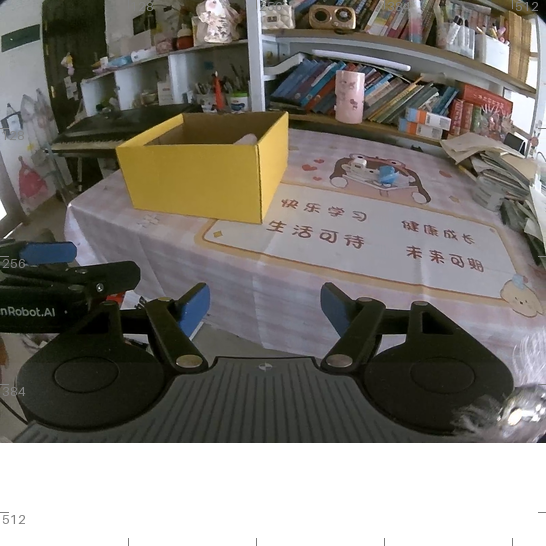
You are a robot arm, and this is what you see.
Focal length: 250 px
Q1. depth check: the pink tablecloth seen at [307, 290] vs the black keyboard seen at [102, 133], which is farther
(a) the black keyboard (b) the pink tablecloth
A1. (a)

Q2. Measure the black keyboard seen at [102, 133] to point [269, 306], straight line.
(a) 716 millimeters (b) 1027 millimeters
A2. (b)

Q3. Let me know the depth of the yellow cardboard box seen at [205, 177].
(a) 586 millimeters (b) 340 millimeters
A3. (b)

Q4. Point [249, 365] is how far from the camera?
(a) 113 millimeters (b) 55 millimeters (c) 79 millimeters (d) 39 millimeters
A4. (b)

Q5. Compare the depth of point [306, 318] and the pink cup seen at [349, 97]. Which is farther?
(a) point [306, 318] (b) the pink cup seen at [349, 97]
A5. (b)

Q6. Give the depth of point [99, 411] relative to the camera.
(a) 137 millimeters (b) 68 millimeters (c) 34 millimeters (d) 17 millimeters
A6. (c)

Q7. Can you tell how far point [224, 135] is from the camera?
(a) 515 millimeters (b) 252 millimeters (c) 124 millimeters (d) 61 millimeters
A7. (a)

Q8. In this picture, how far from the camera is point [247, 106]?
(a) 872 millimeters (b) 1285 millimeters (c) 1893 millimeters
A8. (a)

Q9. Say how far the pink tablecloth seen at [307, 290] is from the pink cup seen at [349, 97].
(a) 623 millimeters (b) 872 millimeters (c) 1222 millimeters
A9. (a)

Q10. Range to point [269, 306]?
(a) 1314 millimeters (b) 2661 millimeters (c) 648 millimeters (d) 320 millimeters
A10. (d)

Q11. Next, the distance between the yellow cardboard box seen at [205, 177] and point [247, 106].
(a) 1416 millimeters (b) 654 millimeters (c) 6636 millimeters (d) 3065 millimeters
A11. (b)

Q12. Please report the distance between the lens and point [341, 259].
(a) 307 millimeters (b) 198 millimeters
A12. (a)

